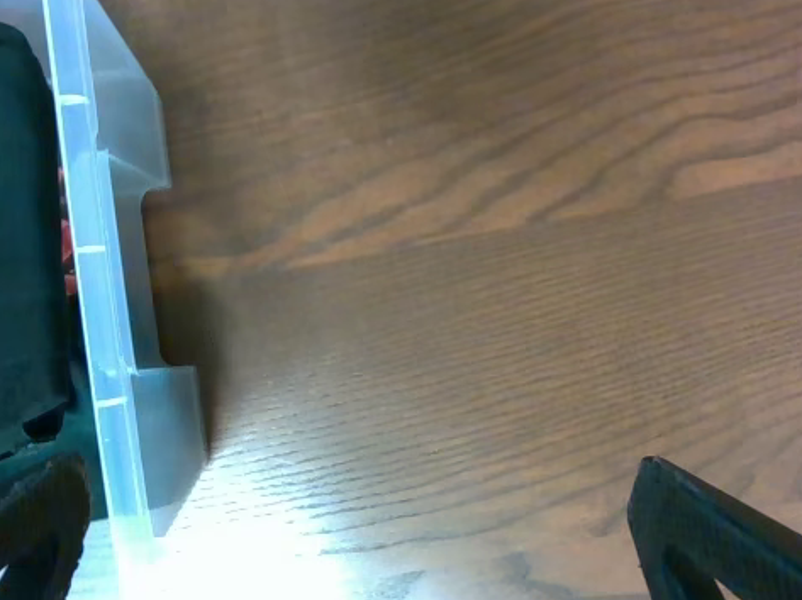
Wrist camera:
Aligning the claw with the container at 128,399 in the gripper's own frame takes 7.7 centimetres left and 3.6 centimetres down.
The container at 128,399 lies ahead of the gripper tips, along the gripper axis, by 8.0 centimetres.
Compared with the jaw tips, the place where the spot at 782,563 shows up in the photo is lower.
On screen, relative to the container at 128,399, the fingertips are lower.
